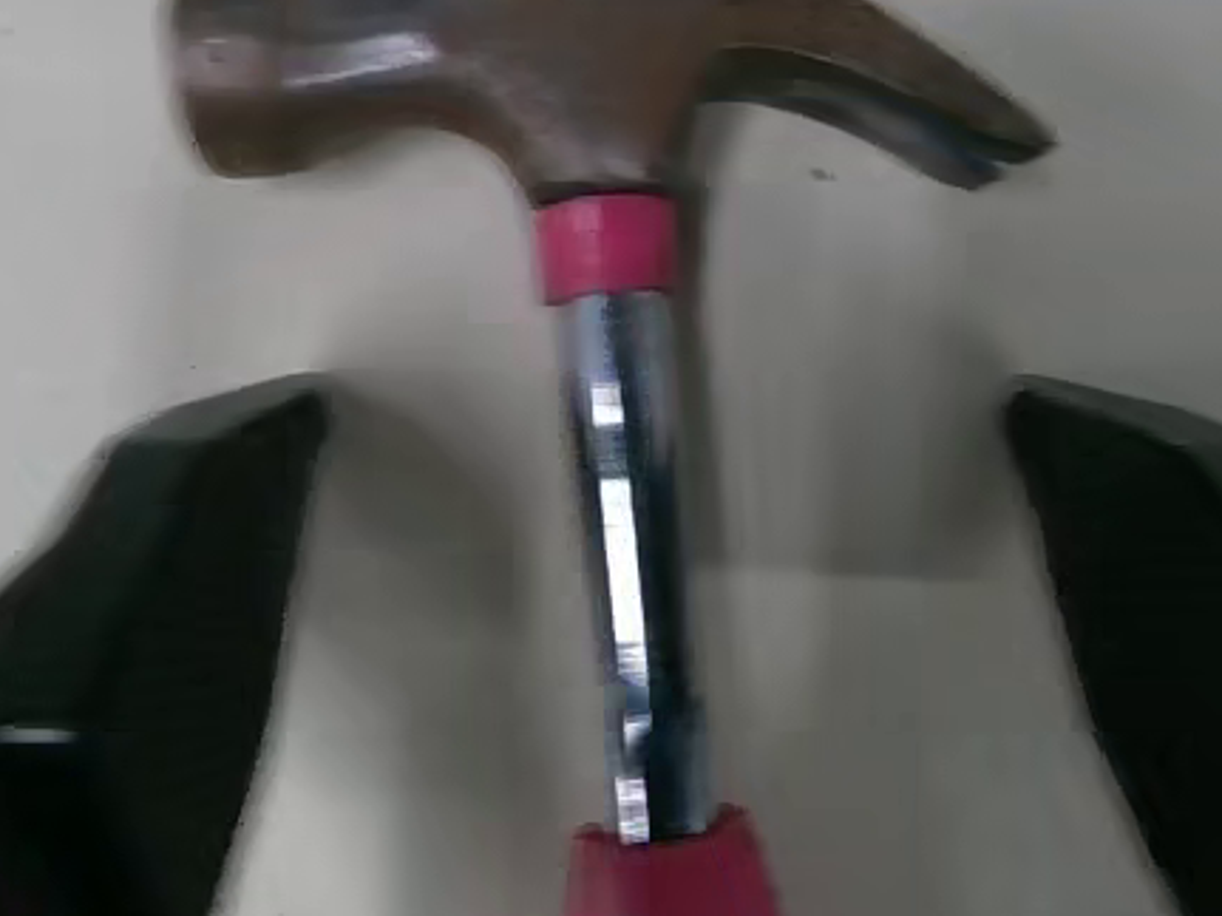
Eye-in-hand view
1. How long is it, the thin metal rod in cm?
~4.4 cm
